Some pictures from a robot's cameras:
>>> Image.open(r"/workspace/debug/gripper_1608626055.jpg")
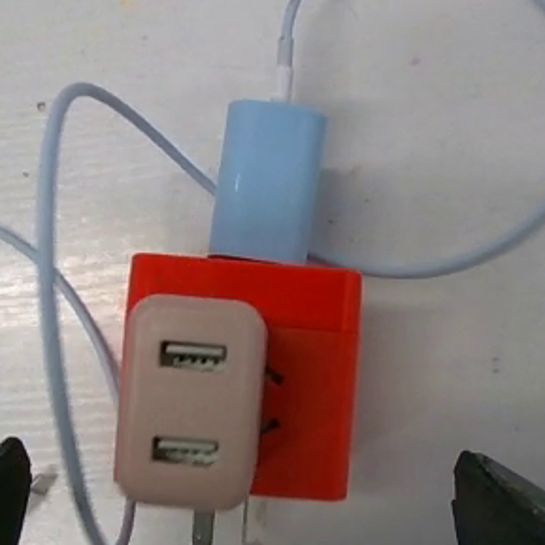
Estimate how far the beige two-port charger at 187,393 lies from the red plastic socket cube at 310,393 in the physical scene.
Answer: approx. 50 millimetres
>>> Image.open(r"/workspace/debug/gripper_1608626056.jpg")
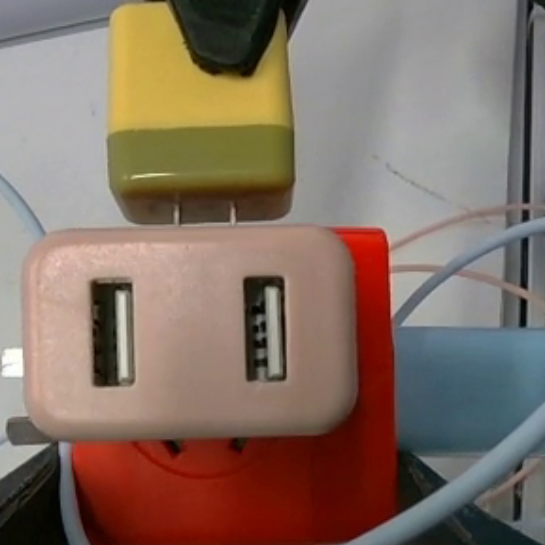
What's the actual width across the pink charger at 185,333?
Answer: approx. 26 millimetres
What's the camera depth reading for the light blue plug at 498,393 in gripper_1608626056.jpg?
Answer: approx. 141 millimetres
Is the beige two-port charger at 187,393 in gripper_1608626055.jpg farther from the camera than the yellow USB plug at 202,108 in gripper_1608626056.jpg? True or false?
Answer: false
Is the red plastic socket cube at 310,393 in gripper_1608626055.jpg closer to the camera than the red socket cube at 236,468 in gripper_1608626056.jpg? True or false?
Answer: false
